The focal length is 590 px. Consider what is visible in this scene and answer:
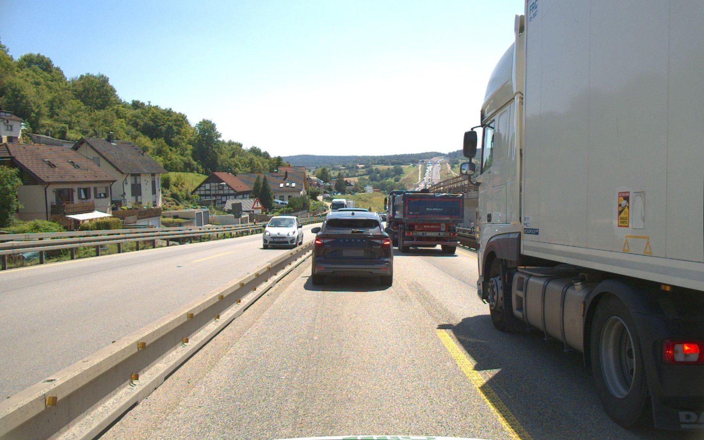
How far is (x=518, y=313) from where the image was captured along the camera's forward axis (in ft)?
24.0

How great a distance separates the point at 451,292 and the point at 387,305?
2.38 metres

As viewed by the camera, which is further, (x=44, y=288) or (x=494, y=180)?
(x=44, y=288)

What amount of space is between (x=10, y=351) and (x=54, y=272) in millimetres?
9383

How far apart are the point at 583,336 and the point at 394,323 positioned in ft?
12.2

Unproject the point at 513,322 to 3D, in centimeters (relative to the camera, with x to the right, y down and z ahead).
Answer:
(200, 131, 762)

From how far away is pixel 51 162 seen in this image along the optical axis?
62.7 m

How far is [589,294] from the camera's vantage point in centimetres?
520

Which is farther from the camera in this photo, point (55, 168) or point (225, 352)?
point (55, 168)

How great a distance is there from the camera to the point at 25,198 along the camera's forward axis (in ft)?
192

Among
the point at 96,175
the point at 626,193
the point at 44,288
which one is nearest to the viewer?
the point at 626,193

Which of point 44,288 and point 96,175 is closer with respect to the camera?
point 44,288

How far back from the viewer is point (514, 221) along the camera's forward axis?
291 inches

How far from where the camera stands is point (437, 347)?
23.2 ft

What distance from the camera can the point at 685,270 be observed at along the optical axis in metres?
3.68

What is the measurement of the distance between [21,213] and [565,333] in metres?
63.5

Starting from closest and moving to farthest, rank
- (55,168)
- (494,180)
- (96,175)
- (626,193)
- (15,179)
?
(626,193)
(494,180)
(15,179)
(55,168)
(96,175)

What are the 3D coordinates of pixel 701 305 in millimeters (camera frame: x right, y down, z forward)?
(2129, 524, 3660)

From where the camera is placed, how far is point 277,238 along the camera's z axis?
28276mm

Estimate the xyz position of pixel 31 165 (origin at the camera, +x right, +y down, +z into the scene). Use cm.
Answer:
(-3248, -486, 5893)

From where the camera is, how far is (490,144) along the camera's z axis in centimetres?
901

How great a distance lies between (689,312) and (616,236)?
905mm

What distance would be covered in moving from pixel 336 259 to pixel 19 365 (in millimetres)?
6908
